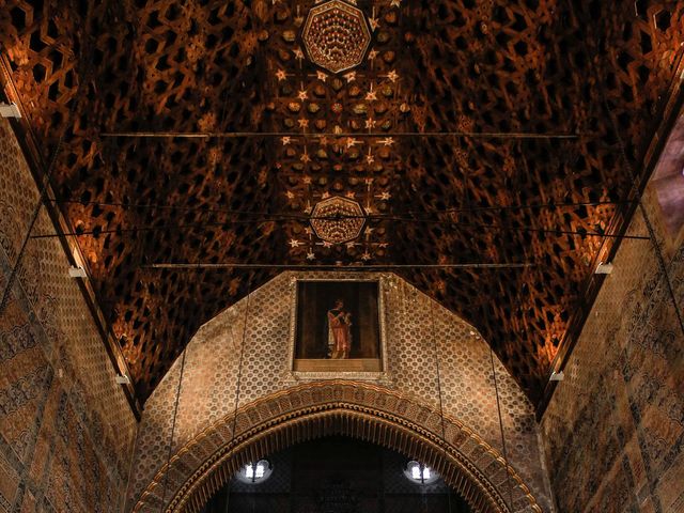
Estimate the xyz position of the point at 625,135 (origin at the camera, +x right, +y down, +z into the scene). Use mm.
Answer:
(2657, -1136, 7211)

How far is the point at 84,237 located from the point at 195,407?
356 centimetres

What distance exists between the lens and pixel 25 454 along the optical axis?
709cm

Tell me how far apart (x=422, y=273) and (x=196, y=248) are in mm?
3508

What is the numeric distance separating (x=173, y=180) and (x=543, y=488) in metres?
6.20

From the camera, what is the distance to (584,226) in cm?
832

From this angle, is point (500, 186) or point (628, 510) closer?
point (628, 510)

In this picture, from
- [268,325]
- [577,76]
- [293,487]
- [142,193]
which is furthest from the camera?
[293,487]

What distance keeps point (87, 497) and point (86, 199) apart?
3395 mm

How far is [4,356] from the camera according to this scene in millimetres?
6594

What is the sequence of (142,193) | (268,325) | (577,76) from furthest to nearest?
(268,325) → (142,193) → (577,76)

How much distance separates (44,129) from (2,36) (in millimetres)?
1030

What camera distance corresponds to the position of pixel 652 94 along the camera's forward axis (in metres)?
6.67

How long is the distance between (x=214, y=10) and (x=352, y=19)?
5.95 feet

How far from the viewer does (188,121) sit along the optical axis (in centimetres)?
920

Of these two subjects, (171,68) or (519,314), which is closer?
(171,68)

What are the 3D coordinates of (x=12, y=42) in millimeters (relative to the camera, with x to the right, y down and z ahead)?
(-2698, -1753, 6301)

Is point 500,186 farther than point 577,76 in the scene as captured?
Yes

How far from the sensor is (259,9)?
8984 millimetres

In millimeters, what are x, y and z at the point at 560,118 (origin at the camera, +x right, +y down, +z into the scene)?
(2308, -1462, 8133)

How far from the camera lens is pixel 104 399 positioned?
30.5 ft

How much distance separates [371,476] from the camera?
46.6ft

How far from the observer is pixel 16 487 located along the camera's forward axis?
6.91 m
